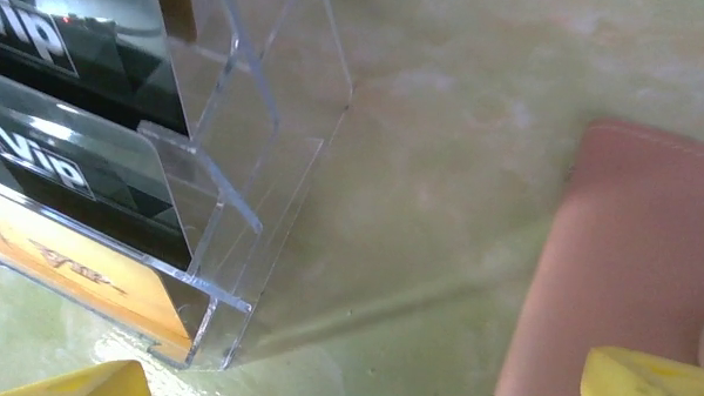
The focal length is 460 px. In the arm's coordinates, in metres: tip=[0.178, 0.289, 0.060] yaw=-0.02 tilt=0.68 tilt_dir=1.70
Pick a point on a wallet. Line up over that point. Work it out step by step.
Wallet: pixel (631, 272)
Spot straight below the gripper: (383, 352)
Gap right in the image ≈ 0.069 m
Gap up in the image ≈ 0.021 m
Image right, in the arm's axes = (cos(yaw), sin(yaw)) = (cos(-0.02), sin(-0.02)) = (1.000, -0.020)
Image up, in the arm's axes = (-sin(yaw), cos(yaw)) = (0.020, 1.000)
Move = gap right · image right + gap up · image up = 0.069 · (1.000, -0.020) + 0.021 · (0.020, 1.000) = (0.069, 0.020) m
Goal = tip + move = (0.178, 0.289) + (0.069, 0.020) = (0.247, 0.309) m
Distance to move = √(0.069² + 0.020²) = 0.072 m
Lined up before moving (within 0.02 m)? 0.072 ≥ 0.02, so no
